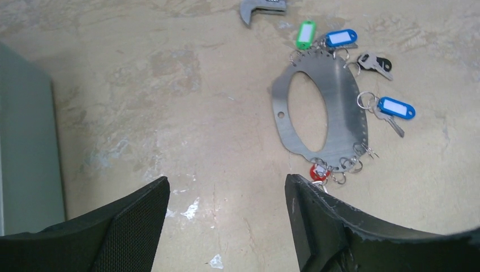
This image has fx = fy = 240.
Which way should I push the blue-tagged key seen at (392, 107) to get it closer to the green-tagged key seen at (309, 26): left or right, from the camera's view?
Answer:
left
Would a block dropped immediately to the image-left of the blue-tagged key seen at (392, 107) crowd the space between the blue-tagged key seen at (392, 107) and the red tag seen at (317, 178)?
Answer:
yes
If the photo were read like a map with north at the top, which of the green-tagged key seen at (309, 26) or the blue-tagged key seen at (392, 107) would be further south?
Answer:
the blue-tagged key
